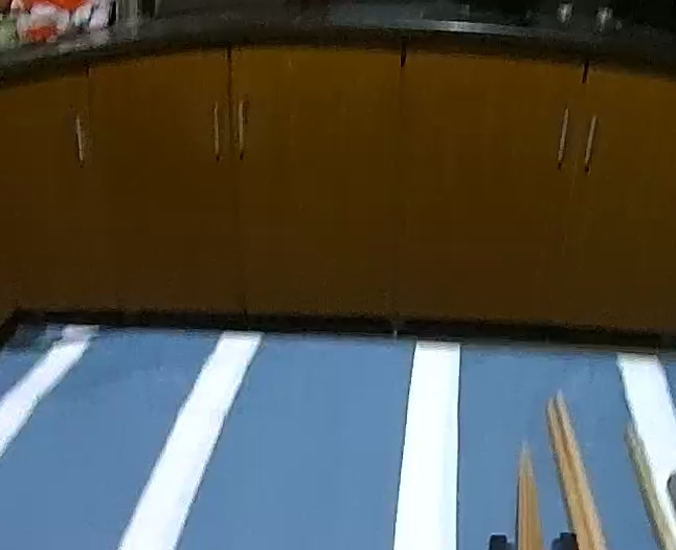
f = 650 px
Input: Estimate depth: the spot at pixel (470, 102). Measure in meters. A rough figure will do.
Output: 1.3
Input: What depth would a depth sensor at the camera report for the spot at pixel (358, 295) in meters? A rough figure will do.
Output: 1.6
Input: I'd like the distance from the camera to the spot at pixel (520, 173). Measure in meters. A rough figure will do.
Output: 1.4
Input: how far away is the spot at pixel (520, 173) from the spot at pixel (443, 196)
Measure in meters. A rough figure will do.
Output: 0.2
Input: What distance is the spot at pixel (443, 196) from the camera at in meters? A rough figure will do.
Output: 1.4
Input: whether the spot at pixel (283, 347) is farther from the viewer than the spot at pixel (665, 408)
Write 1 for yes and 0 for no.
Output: 1
